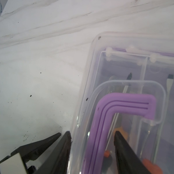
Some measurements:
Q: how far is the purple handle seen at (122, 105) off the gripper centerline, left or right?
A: right 31 mm
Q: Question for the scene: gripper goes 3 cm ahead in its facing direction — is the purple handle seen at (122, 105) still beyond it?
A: nope
